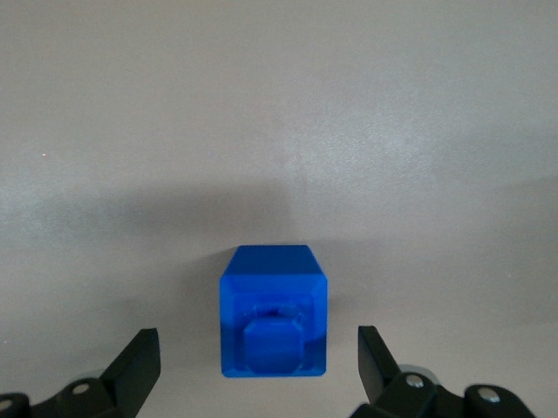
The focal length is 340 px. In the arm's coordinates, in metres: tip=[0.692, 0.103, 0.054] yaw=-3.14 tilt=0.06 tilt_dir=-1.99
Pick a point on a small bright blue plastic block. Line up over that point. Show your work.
Small bright blue plastic block: at (274, 285)
Where the gripper would land: (261, 324)
Gap right in the image ≈ 0.006 m
Gap up in the image ≈ 0.022 m
Image right, in the arm's axes = (cos(yaw), sin(yaw)) = (cos(-3.14), sin(-3.14)) = (-1.000, -0.002)
Image up, in the arm's axes = (-sin(yaw), cos(yaw)) = (0.002, -1.000)
Move = gap right · image right + gap up · image up = 0.006 · (-1.000, -0.002) + 0.022 · (0.002, -1.000) = (-0.006, -0.022) m
Target = tip + move = (0.692, 0.103) + (-0.006, -0.022) = (0.686, 0.081) m
Length of the move = √((-0.006)² + (-0.022)²) = 0.023 m
Lined up to begin with (within 0.02 m)? 0.023 ≥ 0.02, so no
